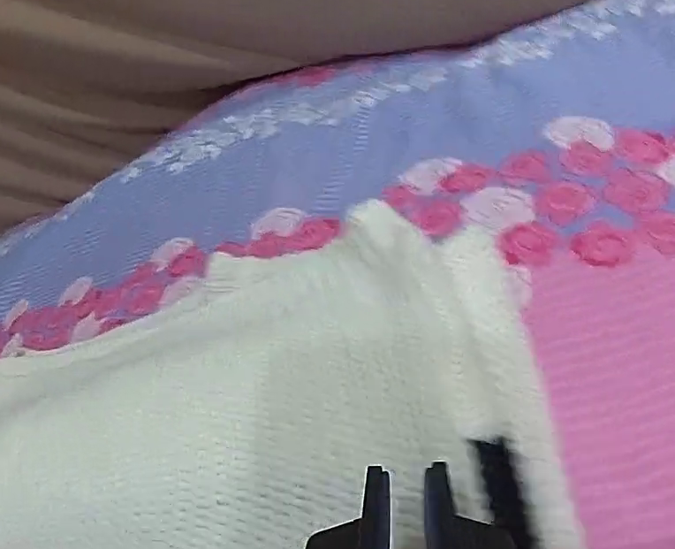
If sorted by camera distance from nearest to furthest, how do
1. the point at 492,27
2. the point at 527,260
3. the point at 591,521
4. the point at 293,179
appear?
the point at 591,521 < the point at 527,260 < the point at 293,179 < the point at 492,27

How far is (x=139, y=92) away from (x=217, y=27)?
0.131m

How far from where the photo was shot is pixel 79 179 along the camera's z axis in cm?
64.7

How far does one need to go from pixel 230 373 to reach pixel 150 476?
5.5 cm

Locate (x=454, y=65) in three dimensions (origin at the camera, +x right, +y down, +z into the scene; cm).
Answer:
(8.6, -16.3, 39.5)

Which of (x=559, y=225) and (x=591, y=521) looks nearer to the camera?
(x=591, y=521)

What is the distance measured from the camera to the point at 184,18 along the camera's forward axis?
46.9 cm

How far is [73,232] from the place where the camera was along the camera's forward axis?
0.456 meters

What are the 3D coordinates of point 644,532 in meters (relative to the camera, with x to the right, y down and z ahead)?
(0.090, 0.075, 0.129)

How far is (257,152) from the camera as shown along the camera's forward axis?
420 millimetres

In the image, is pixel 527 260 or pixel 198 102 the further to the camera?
pixel 198 102

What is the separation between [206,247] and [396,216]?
0.507ft

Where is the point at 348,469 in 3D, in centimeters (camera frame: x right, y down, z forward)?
(0.3, 6.2, 16.7)

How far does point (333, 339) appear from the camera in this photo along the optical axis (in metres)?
0.218

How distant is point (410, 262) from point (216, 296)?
10.6 cm

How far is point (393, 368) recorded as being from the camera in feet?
0.640

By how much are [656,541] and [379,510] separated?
9.3 centimetres

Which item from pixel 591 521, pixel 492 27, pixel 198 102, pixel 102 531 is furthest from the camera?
pixel 198 102

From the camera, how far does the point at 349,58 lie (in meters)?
0.514

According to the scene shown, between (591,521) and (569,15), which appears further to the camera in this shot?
(569,15)

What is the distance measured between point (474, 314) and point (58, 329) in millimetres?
315

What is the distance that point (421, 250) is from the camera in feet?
0.772

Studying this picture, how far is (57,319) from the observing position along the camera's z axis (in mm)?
385
